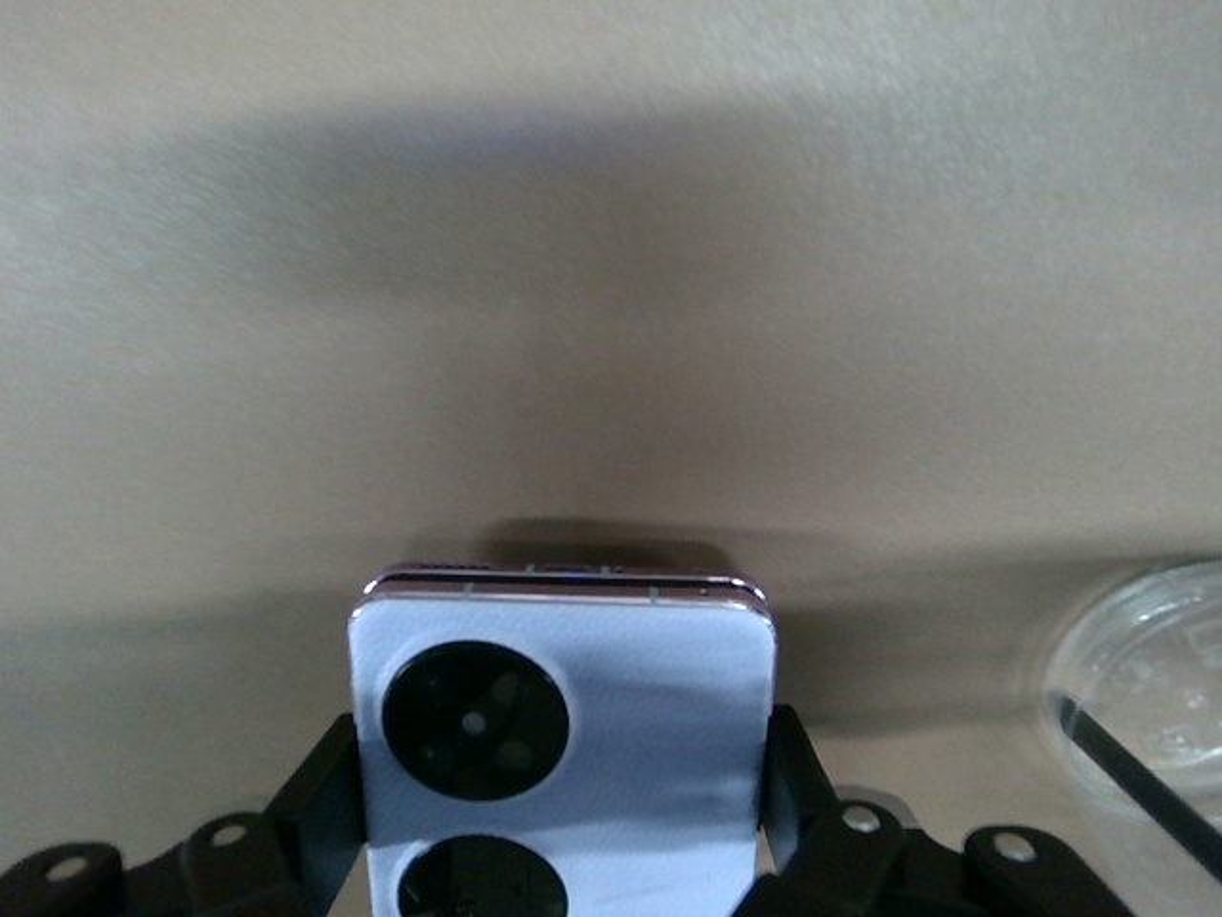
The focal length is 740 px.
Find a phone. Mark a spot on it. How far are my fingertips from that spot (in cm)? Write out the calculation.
Where the fingertips would meet: pixel (567, 730), depth ≈ 16.4 cm
Phone: pixel (562, 721), depth ≈ 12.8 cm
Forward = object depth - fingertip depth = 12.8 - 16.4 = -3.6 cm
Right of the fingertips ≈ 0.2 cm
Down from the fingertips ≈ -1.5 cm
Distance = √(forward² + right² + down²) = √((-3.6)² + 0.2² + (-1.5)²) = 3.9 cm
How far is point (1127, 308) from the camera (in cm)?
11.8
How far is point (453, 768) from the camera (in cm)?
12.9
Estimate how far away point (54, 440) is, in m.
0.143
